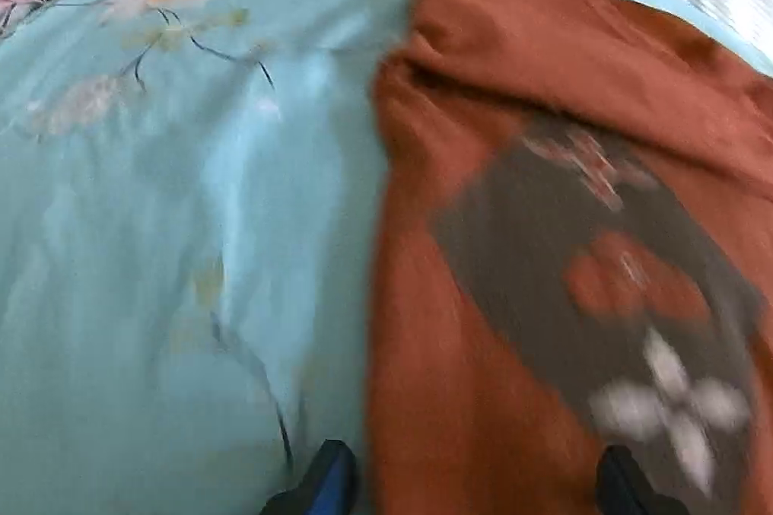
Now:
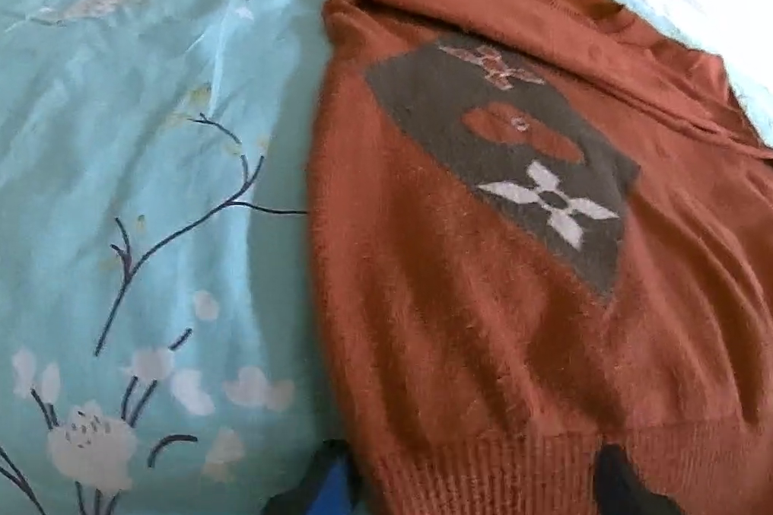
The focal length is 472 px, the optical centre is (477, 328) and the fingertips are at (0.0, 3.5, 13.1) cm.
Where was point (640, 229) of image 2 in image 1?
[767, 405]
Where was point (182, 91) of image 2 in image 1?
[186, 275]
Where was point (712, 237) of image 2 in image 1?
out of view
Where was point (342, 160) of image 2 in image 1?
[413, 402]
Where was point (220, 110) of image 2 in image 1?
[239, 307]
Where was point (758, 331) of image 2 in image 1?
out of view
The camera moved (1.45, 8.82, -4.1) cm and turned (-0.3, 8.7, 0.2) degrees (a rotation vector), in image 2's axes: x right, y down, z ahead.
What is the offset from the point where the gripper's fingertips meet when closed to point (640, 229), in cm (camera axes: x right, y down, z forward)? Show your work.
In image 1: (767, 405)
Lens distortion: too large to triangulate
Depth by eye ≈ 24.7 cm
Right of the camera ≈ 9.1 cm
Down from the camera ≈ -5.5 cm
Offset = (right, down, depth) - fingertips = (9.1, -5.5, 24.7) - (0.0, 3.5, 13.1) = (9.1, -9.0, 11.6) cm
Is that point where the fingertips would close? no
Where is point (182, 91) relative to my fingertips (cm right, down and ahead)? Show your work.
In image 1: (186, 275)
Lens distortion: too large to triangulate
Depth by eye ≈ 16.0 cm
Right of the camera ≈ -13.1 cm
Down from the camera ≈ -10.5 cm
Offset = (right, down, depth) - fingertips = (-13.1, -10.5, 16.0) - (0.0, 3.5, 13.1) = (-13.1, -14.0, 2.9) cm
Is that point where the fingertips would close? no
